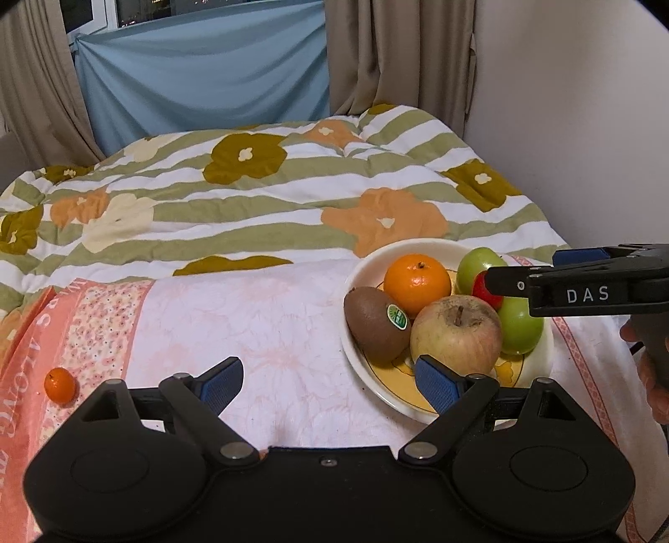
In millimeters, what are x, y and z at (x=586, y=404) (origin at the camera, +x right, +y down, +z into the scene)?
(253, 112, 212)

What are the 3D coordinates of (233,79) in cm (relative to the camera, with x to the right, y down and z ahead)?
(-42.1, -92.7, 109.5)

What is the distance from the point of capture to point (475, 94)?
106.0 cm

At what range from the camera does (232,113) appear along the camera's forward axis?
1.206m

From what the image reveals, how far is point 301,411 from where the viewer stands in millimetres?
230

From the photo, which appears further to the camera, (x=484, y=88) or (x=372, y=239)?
(x=484, y=88)

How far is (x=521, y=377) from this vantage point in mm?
230

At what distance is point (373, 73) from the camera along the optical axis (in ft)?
3.082

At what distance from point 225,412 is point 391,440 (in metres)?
0.131

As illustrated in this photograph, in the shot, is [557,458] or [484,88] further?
[484,88]

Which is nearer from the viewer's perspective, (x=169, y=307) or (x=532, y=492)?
(x=532, y=492)

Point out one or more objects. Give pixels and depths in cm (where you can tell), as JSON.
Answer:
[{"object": "brownish apple", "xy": [455, 336], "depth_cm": 19.6}, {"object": "kiwi", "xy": [374, 330], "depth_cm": 23.1}, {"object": "small red tomato", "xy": [485, 290]}, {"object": "striped flowered quilt", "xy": [259, 201], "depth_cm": 72.2}, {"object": "cream plate", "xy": [368, 384], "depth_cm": 20.9}]

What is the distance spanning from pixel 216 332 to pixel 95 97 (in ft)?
4.957

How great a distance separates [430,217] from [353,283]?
18.61 inches

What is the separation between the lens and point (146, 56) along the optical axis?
888mm

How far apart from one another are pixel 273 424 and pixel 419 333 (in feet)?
0.425

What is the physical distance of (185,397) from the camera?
85 mm

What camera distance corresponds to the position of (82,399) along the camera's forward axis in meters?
0.220
